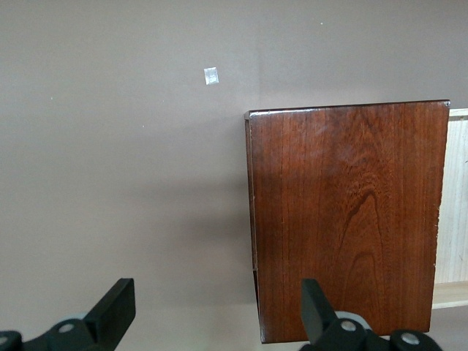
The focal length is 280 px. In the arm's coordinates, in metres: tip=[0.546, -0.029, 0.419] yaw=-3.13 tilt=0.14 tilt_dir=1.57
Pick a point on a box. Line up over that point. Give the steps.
Box: pixel (347, 219)
Spot straight below the gripper: (231, 162)
Offset right in the picture: about 0.161 m
Offset up in the picture: about -0.047 m
Picture right, in the arm's axes = (cos(yaw), sin(yaw)) = (cos(-3.13), sin(-3.13)) = (-1.000, -0.012)
Picture up, in the arm's axes = (-sin(yaw), cos(yaw)) = (0.012, -1.000)
Move = offset right * picture right + offset up * picture up = 0.161 * (-1.000, -0.012) + (-0.047) * (0.012, -1.000) = (-0.162, 0.045) m
Goal = tip + move = (0.546, -0.029) + (-0.162, 0.045) = (0.384, 0.016) m
Length of the move = sqrt((-0.162)^2 + 0.045^2) = 0.168 m
Already lined up (within 0.02 m)? 0.168 >= 0.02, so no
